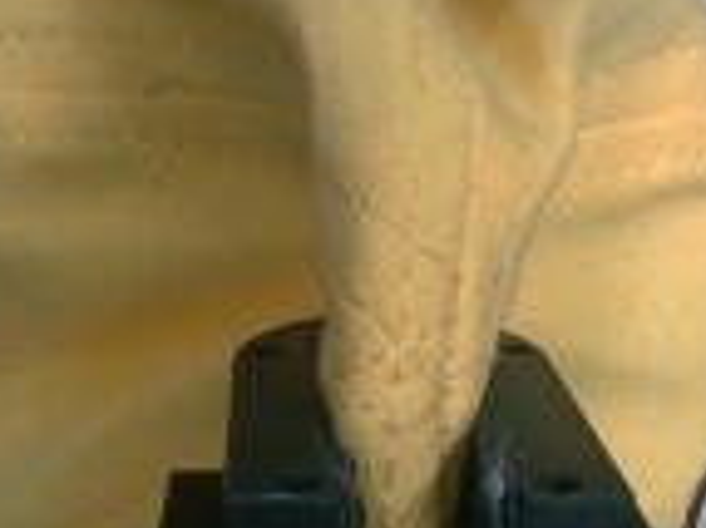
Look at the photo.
How far back from the lens is the point at (688, 382) (cm)? -> 14.1
I'm trying to figure out if the point at (683, 426) or the point at (456, 293) is closer to the camera. Which? -> point at (456, 293)
Of the two, the point at (629, 338) and the point at (293, 362), which one is farther back? -> point at (629, 338)
How far is the point at (565, 412) from me, looking through this camera (cm)? -> 9.4
What's the distance from my viewpoint to the point at (496, 441) (cm)? -> 8.8
